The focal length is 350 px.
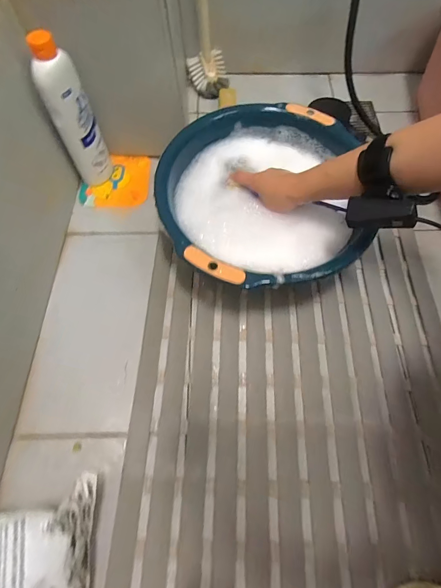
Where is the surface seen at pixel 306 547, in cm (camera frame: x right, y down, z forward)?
(9.7, 27.6, 44.5)

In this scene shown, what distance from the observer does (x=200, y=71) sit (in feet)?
2.301

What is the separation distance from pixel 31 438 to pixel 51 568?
0.513 feet

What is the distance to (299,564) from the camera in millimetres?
439

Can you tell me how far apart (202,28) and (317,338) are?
65.6cm

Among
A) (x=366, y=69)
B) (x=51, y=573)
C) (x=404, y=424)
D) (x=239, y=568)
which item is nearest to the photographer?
(x=51, y=573)

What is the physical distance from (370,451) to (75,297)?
0.467m

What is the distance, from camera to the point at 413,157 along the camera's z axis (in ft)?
1.117

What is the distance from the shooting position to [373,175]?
0.372m

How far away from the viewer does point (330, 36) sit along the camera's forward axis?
0.698 metres

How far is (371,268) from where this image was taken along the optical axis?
56.6cm

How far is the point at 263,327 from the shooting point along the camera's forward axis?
0.534 meters

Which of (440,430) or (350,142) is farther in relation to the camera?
(350,142)

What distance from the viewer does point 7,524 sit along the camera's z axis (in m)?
0.366

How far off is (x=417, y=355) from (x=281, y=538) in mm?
292

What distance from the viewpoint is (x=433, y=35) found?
699 mm

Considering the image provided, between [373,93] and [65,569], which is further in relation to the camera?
[373,93]

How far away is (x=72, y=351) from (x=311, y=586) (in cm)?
39.8

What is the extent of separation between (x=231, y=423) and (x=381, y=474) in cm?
19.3

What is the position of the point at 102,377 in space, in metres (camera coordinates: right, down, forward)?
(-0.161, 0.108, 0.517)

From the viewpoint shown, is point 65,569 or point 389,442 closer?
point 65,569

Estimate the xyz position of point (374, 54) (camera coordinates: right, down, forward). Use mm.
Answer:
(354, -554, 724)

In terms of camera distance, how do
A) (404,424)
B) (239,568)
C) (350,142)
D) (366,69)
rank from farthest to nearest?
1. (366,69)
2. (350,142)
3. (404,424)
4. (239,568)
